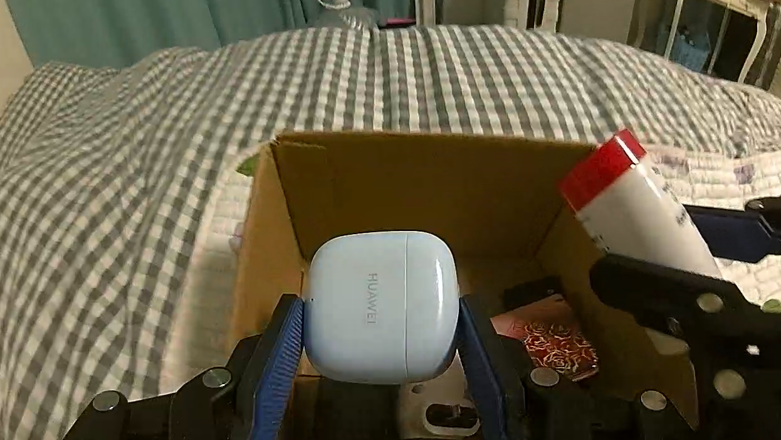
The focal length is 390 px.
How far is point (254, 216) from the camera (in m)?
0.160
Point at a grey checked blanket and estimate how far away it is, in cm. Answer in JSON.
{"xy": [111, 185], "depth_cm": 27.2}
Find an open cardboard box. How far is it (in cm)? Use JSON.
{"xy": [425, 166], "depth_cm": 20.4}
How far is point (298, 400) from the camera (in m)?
0.198
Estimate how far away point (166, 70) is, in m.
0.450
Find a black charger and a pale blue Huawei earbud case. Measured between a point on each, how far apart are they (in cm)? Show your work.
Black charger: at (353, 436), depth ≈ 16.2 cm
Pale blue Huawei earbud case: at (384, 304), depth ≈ 10.9 cm
Offset across the image ≈ 8.3 cm
Depth offset = 16.2 - 10.9 = 5.3 cm
Straight-line distance = √(offset across the image² + depth offset²) = √(8.3² + 5.3²) = 9.8 cm
